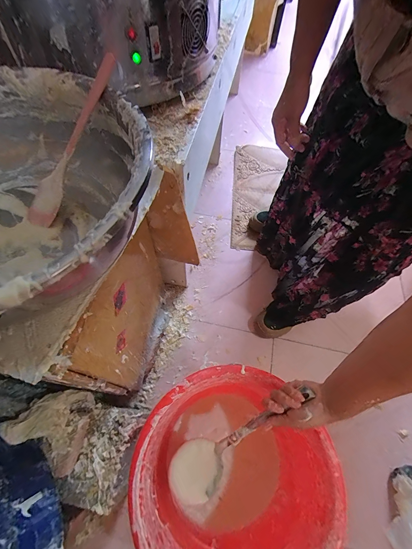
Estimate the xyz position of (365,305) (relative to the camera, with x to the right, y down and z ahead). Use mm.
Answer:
(546, 105, 846)

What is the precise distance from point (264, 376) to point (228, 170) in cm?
107.1

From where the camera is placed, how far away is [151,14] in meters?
0.392

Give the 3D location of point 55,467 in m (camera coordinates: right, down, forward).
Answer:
(-0.291, 0.374, 0.479)

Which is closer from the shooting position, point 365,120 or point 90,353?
point 90,353

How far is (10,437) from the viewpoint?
42.7cm

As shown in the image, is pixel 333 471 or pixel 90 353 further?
pixel 333 471

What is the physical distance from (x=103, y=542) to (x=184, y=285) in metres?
0.714

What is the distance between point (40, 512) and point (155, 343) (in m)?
0.450

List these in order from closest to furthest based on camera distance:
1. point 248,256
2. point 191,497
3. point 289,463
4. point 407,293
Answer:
point 191,497 → point 289,463 → point 407,293 → point 248,256

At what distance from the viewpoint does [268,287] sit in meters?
0.983

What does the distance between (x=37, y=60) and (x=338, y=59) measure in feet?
1.852

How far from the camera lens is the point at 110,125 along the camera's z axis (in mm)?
362

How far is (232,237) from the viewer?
108.2 cm

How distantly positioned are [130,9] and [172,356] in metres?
0.815

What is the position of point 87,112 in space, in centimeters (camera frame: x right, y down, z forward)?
(-16.1, -22.0, 33.5)

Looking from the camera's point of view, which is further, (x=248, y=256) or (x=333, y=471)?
(x=248, y=256)

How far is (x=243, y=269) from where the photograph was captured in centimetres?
100.5

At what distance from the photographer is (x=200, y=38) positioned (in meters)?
0.476

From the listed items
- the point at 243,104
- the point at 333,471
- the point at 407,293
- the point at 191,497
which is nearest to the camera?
the point at 333,471

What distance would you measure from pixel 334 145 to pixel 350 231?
197mm

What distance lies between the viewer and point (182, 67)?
0.484 meters

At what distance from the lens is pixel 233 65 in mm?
1026
